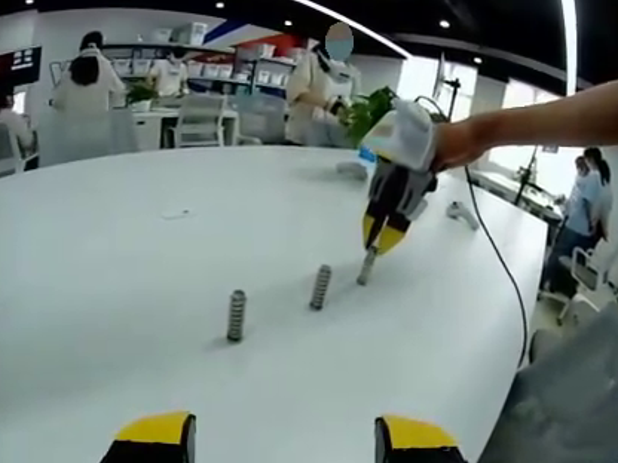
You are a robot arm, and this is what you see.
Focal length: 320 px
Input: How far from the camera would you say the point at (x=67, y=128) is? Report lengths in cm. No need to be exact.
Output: 86 centimeters
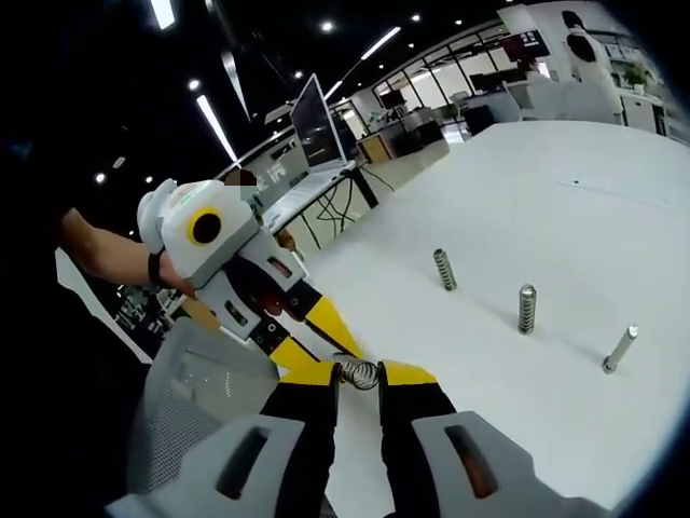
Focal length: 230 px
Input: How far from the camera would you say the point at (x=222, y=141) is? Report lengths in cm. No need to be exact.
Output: 395 centimeters
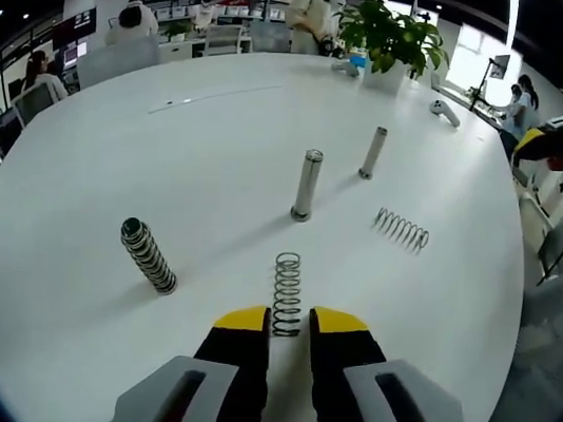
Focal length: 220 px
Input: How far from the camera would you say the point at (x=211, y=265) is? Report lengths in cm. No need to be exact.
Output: 14 centimeters
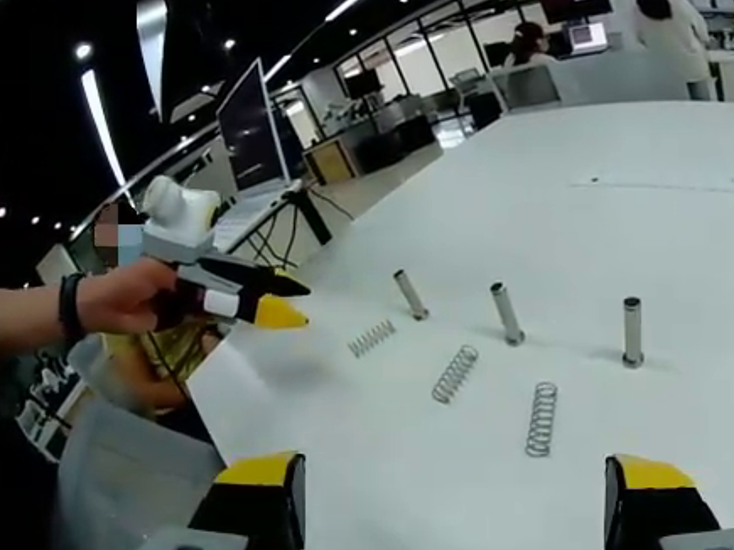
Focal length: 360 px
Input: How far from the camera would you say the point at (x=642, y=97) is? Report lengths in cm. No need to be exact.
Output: 79 centimeters
